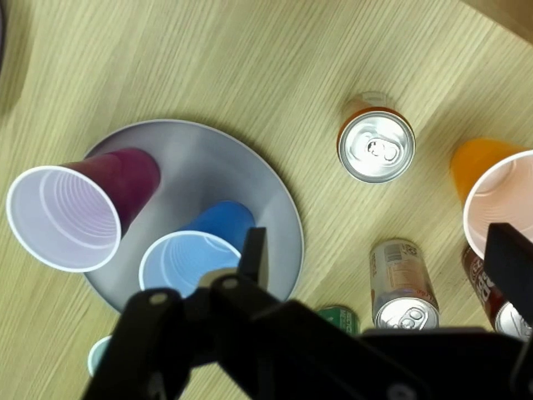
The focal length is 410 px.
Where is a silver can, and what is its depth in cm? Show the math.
Location: (403, 280)
Edges: (370, 285), (431, 283)
Apparent size = sqrt((431 - 370)^2 + (285 - 283)^2) = 61 px
True size: about 5.3 cm
Distance = focal length * true size / apparent size = 410 * 5.3 / 61 = 35.6 cm
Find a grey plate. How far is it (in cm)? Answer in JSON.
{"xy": [209, 160], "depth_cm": 41.8}
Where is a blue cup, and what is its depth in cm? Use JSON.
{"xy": [192, 255], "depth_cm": 40.3}
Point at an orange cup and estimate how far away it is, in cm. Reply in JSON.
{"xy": [530, 195], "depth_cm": 35.5}
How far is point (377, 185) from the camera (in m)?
0.41
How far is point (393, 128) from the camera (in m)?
0.29
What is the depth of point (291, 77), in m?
0.38
